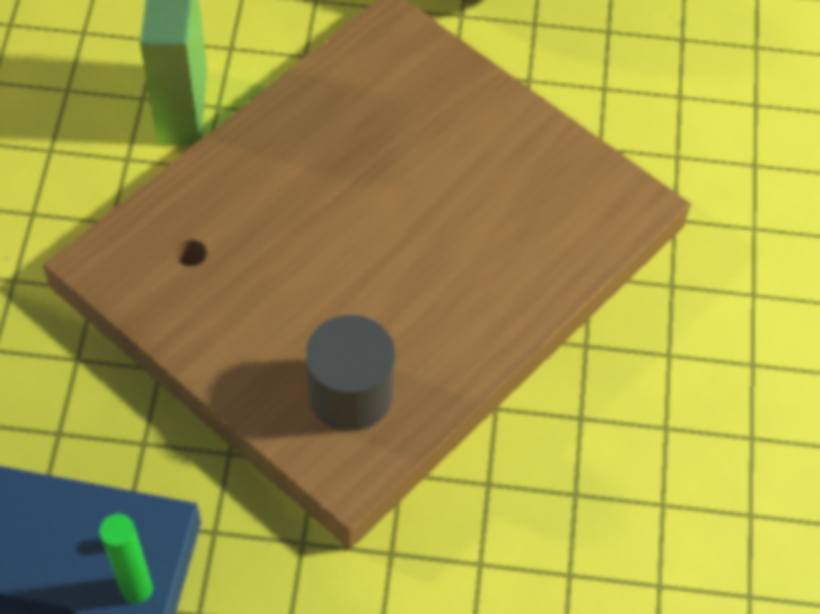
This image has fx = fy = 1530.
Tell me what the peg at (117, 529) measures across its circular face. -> 0.4 inches
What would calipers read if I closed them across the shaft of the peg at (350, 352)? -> 1.1 inches
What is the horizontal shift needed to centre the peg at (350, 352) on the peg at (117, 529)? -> 3.6 inches
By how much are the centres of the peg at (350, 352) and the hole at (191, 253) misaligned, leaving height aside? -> 2.9 inches
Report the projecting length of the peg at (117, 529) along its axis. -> 1.7 inches
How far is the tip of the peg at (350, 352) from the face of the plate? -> 1.0 inches
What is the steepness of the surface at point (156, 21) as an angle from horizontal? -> 0°
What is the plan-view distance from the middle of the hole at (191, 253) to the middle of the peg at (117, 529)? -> 4.7 inches
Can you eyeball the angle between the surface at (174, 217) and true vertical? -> 90°
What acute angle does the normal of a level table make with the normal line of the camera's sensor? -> 33°
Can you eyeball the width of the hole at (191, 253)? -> 0.4 inches
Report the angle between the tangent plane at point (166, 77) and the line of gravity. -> 0°
